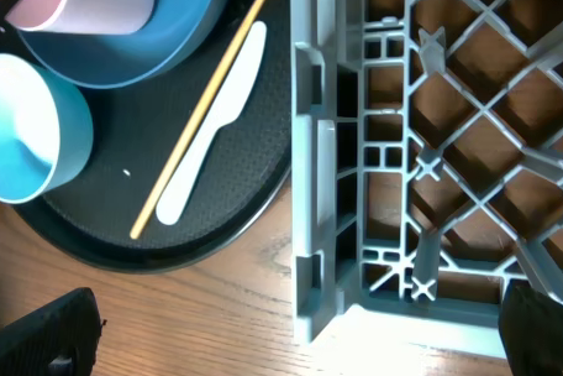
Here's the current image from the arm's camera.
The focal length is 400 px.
**Should an alarm that triggers when the light blue cup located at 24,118 is right of the gripper in the camera view stay silent?**
Yes.

**If this picture were projected onto a translucent screen, which side would the round tray located at 82,217 be on for someone watching from behind it: right or left?**
Right.

**Where, right or left, would the light blue cup be in a left-right mirrored copy of the picture?**
Right.

